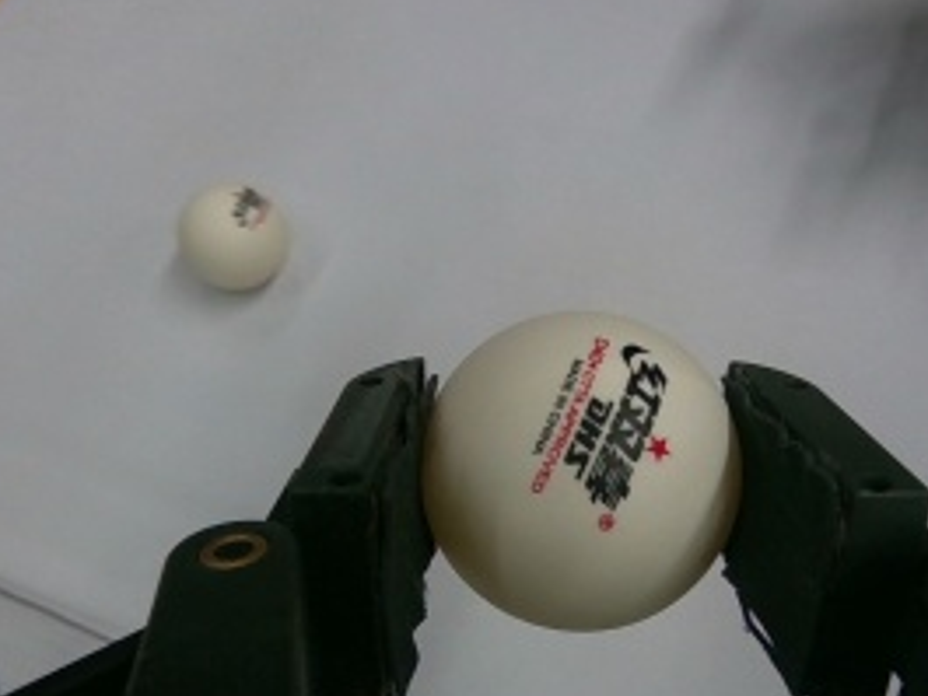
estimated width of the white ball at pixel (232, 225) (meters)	0.038
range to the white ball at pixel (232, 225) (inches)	10.6
